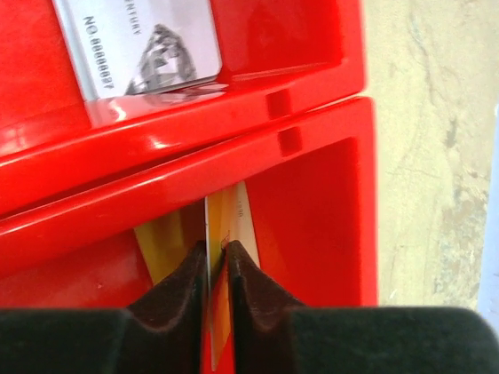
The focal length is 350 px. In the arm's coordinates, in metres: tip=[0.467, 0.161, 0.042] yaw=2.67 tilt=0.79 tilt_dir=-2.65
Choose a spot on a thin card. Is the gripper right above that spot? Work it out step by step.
Thin card: pixel (135, 43)
Going straight down, the gripper lands at: (200, 236)
Gap right in the image ≈ -0.026 m
Gap up in the image ≈ 0.081 m
Image right, in the arm's axes = (cos(yaw), sin(yaw)) = (cos(2.67), sin(2.67)) = (-0.891, 0.454)
Image up, in the arm's axes = (-sin(yaw), cos(yaw)) = (-0.454, -0.891)
Move = gap right × image right + gap up × image up = -0.026 × (-0.891, 0.454) + 0.081 × (-0.454, -0.891) = (-0.014, -0.084) m
Goal = tip + move = (0.467, 0.161) + (-0.014, -0.084) = (0.453, 0.077) m
Distance to move = √((-0.014)² + (-0.084)²) = 0.085 m
Lined up (within 0.02 m)? 0.085 ≥ 0.02, so no
